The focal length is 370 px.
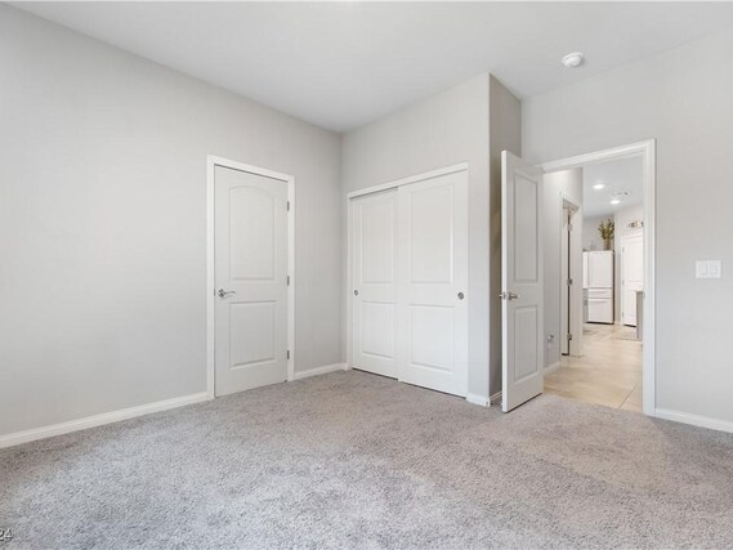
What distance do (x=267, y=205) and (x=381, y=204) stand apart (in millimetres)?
1206

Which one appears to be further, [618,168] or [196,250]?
[618,168]

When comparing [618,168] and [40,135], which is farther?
[618,168]

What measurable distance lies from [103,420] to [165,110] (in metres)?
2.39

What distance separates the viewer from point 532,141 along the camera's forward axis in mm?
3527

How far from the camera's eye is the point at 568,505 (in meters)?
1.71

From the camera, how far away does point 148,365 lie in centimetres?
279

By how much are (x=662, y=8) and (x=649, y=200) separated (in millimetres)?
1239

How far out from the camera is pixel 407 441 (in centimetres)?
237

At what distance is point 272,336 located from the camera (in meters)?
3.64

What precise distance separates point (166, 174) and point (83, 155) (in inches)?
21.8

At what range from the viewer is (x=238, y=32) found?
256 cm

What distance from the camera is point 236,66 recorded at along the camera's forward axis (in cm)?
295

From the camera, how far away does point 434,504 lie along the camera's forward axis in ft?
5.55

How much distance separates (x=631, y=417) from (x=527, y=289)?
1.17 metres

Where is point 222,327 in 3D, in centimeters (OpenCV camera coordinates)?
(-128, 47, 324)

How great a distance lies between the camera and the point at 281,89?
3.33m

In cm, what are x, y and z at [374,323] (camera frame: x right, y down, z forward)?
(7, 53, 405)

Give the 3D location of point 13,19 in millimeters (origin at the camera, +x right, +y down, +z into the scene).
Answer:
(-2220, -1602, 2244)

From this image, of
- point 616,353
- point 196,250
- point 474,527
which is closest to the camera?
point 474,527

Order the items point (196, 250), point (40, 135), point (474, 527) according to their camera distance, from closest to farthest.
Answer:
point (474, 527) < point (40, 135) < point (196, 250)

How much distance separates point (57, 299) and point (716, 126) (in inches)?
182

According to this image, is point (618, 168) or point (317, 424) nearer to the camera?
point (317, 424)
